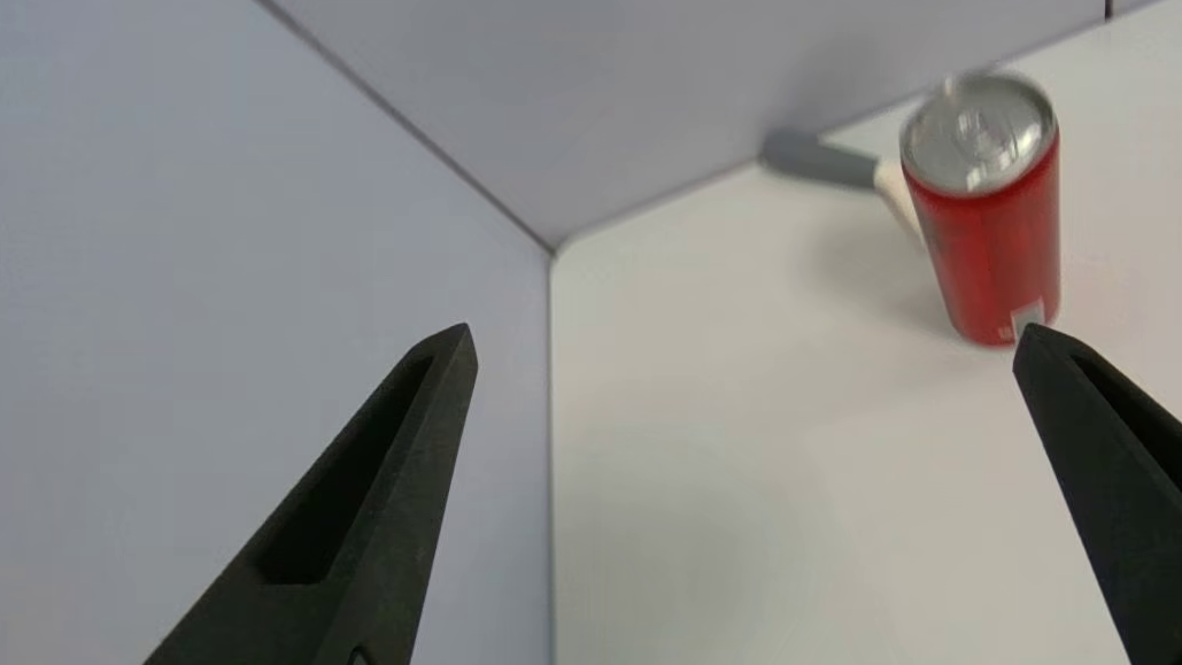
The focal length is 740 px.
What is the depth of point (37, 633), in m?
0.228
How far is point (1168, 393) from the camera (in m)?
0.355
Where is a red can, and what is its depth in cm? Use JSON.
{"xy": [981, 134], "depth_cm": 28.4}
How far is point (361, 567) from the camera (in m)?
0.077
